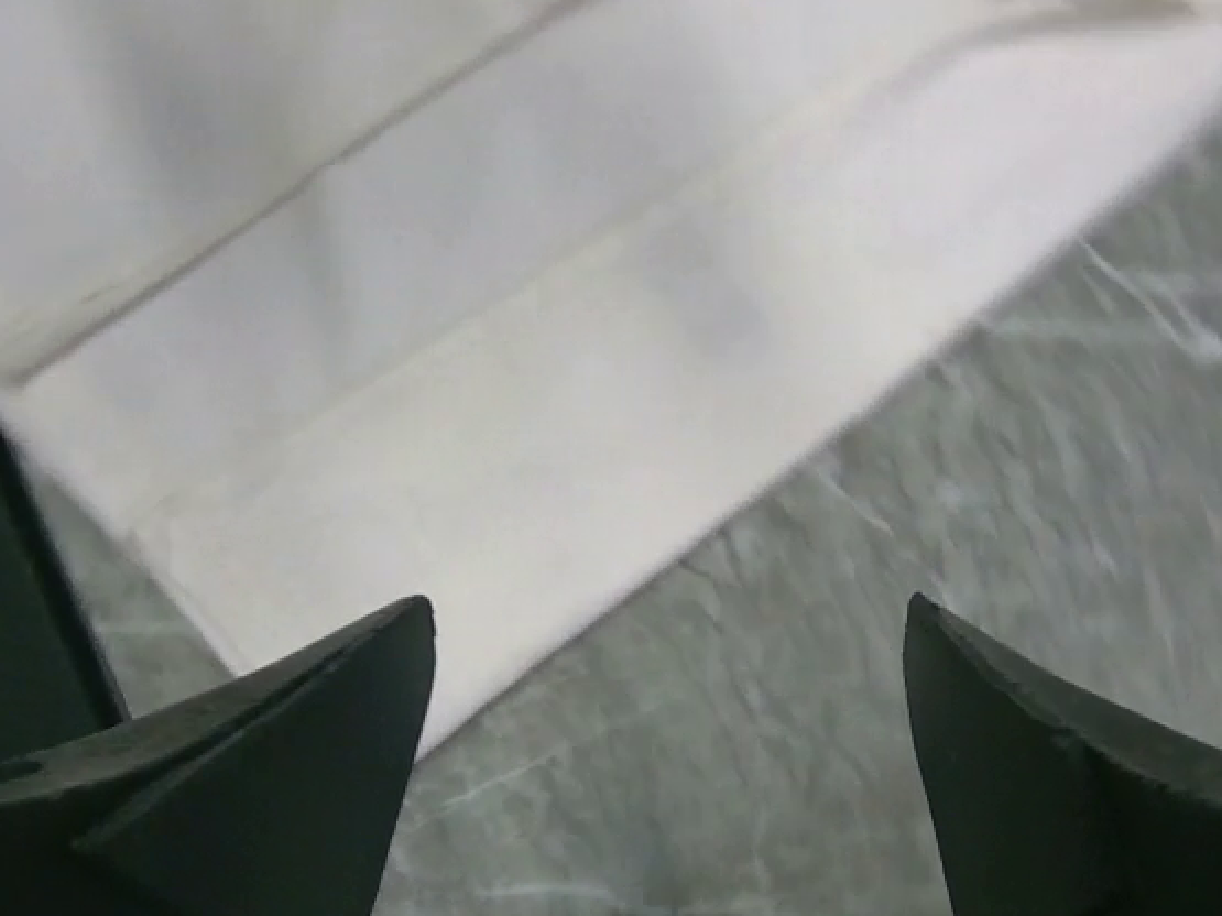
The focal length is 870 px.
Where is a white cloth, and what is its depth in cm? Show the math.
Location: (538, 331)
Endpoints: (526, 40), (831, 433)
Apparent span = √((831 - 526)² + (433 - 40)²) = 497 px
Real span ≈ 16.9 cm
Distance from the camera = focal length × real span / apparent span = 870 × 16.9 / 497 = 29.6 cm
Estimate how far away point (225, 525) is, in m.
0.272
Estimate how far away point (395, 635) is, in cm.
13.1
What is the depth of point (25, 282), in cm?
25.6
